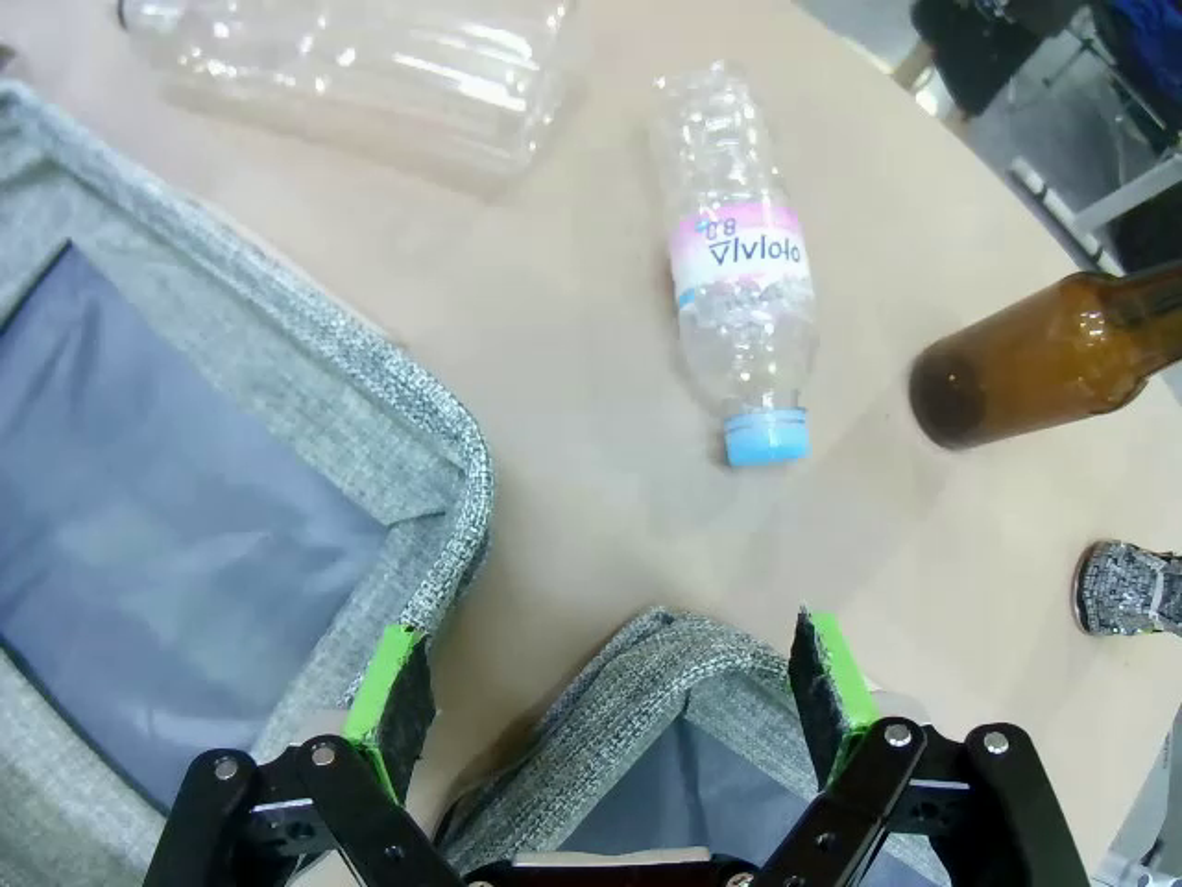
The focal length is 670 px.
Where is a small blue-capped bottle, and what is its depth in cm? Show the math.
Position in the image: (739, 278)
Opposite edges: (670, 273), (806, 254)
Size in pixels = sqrt((806 - 670)**2 + (273 - 254)**2) = 137 px
Real size ~ 5.2 cm
Distance = focal length * real size / size in pixels = 670 * 5.2 / 137 = 25.4 cm
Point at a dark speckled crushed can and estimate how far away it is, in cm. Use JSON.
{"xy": [1127, 588], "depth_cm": 26.4}
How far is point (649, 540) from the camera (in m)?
0.267
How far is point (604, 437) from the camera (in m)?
0.270
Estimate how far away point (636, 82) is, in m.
0.294
